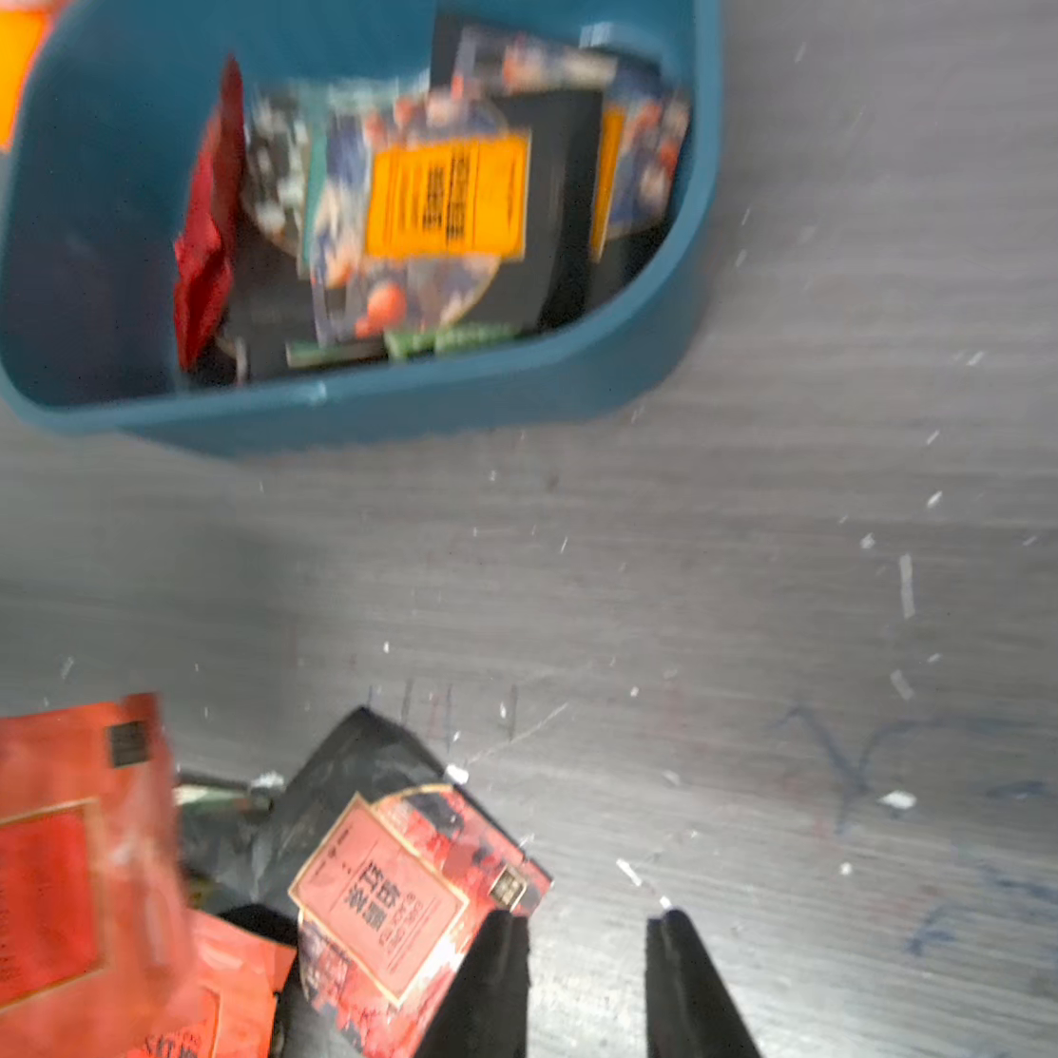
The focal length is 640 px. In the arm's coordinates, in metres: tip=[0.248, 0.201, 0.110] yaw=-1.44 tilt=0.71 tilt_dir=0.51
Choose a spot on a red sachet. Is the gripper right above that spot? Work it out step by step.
Red sachet: pixel (209, 235)
Going straight down, the gripper lands at: (715, 821)
Gap right in the image: about -0.156 m
Gap up in the image: about 0.175 m
Image right, in the arm's axes = (cos(yaw), sin(yaw)) = (cos(-1.44), sin(-1.44)) = (0.130, -0.991)
Image up, in the arm's axes = (-sin(yaw), cos(yaw)) = (0.991, 0.130)
Move = gap right * image right + gap up * image up = -0.156 * (0.130, -0.991) + 0.175 * (0.991, 0.130) = (0.153, 0.177) m
New position = tip + move = (0.248, 0.201) + (0.153, 0.177) = (0.401, 0.378) m
Length of the move = sqrt(0.153^2 + 0.177^2) = 0.234 m
Lined up (within 0.02 m)? 0.234 >= 0.02, so no
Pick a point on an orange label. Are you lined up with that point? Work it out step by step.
Orange label: pixel (380, 900)
Going straight down, the gripper lands at: (715, 821)
Gap right in the image: about -0.107 m
Gap up in the image: about -0.027 m
Image right, in the arm's axes = (cos(yaw), sin(yaw)) = (cos(-1.44), sin(-1.44)) = (0.130, -0.991)
Image up, in the arm's axes = (-sin(yaw), cos(yaw)) = (0.991, 0.130)
Move = gap right * image right + gap up * image up = -0.107 * (0.130, -0.991) + (-0.027) * (0.991, 0.130) = (-0.041, 0.103) m
New position = tip + move = (0.248, 0.201) + (-0.041, 0.103) = (0.207, 0.304) m
Length of the move = sqrt((-0.041)^2 + 0.103^2) = 0.111 m
Lined up (within 0.02 m)? 0.111 >= 0.02, so no
